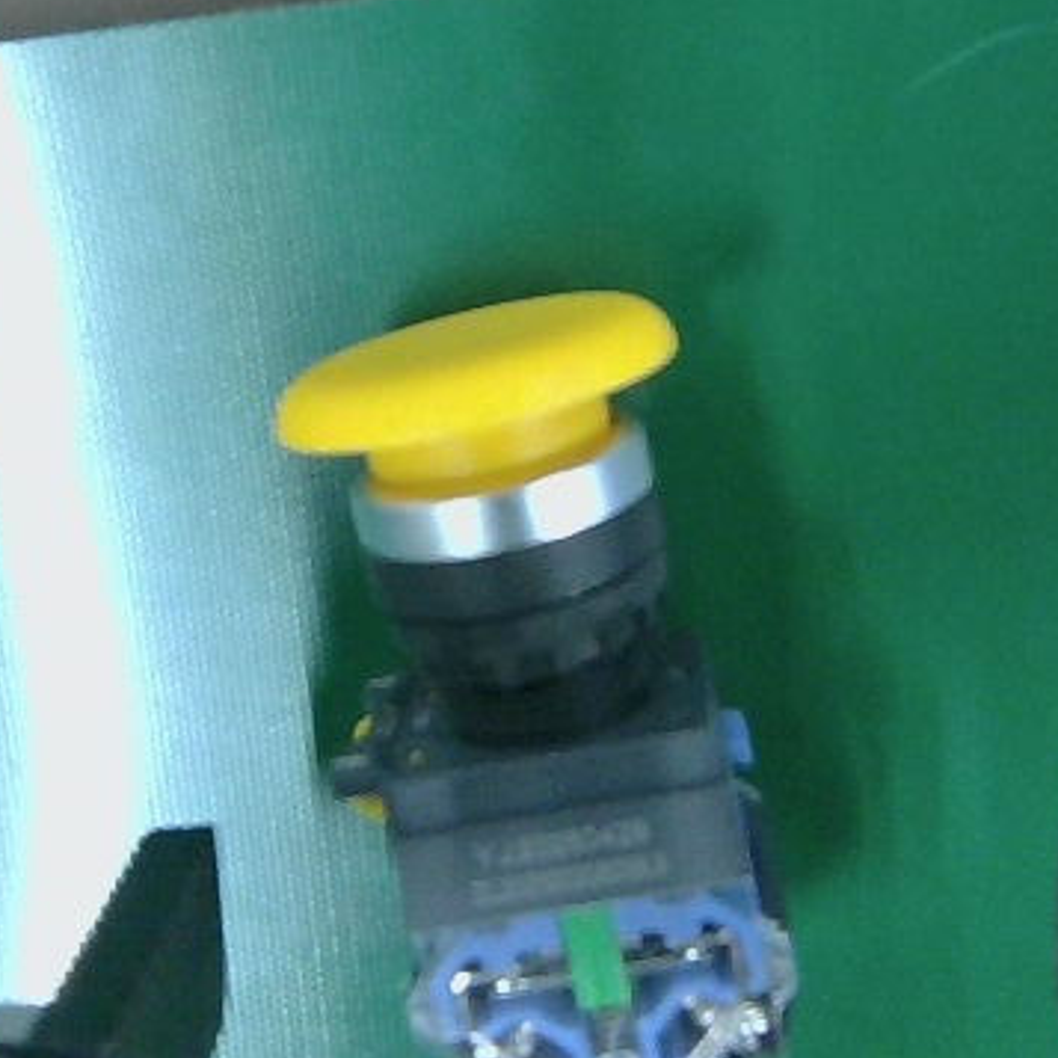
Query: how long is the yellow-capped button at (x=487, y=398) actually, not in the image
Use centimetres. Round it.
Result: 4
